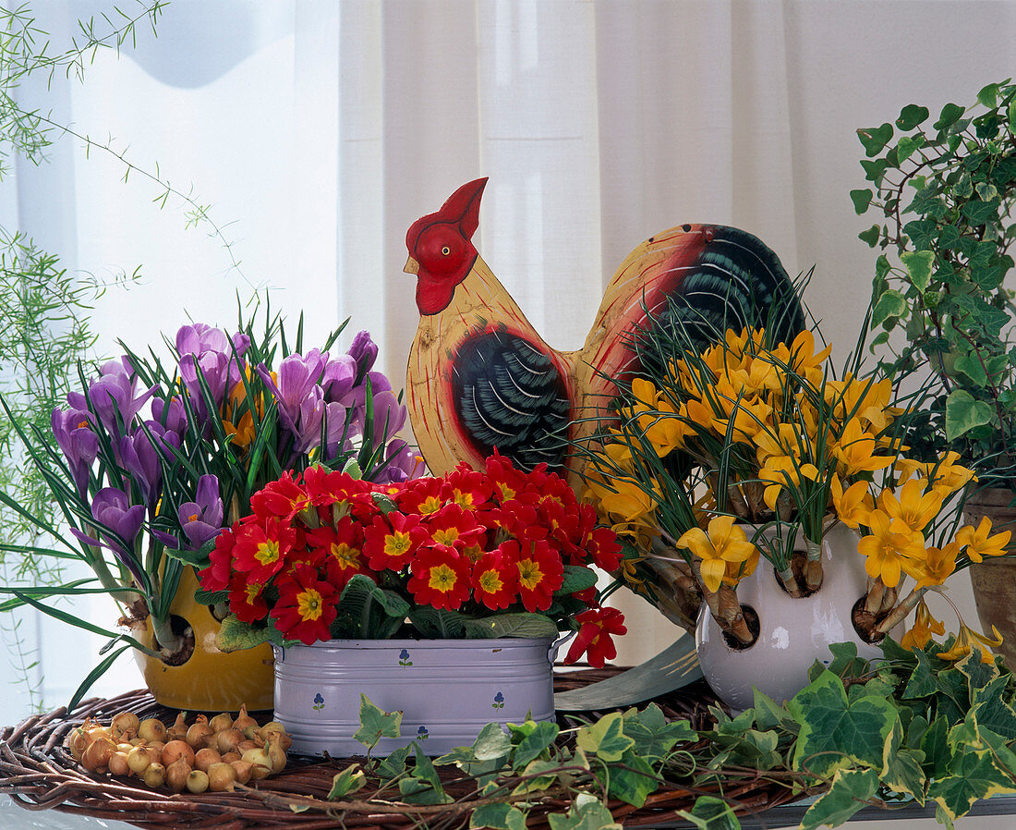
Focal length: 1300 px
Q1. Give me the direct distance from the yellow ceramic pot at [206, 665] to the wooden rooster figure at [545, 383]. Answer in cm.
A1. 27.7

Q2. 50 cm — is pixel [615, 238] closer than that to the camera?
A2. nope

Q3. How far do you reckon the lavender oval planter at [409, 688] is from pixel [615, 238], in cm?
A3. 47.1

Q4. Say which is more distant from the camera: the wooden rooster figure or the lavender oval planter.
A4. wooden rooster figure

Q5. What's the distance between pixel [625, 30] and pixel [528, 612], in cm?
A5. 53.9

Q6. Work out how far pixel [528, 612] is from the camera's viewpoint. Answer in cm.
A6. 71.7

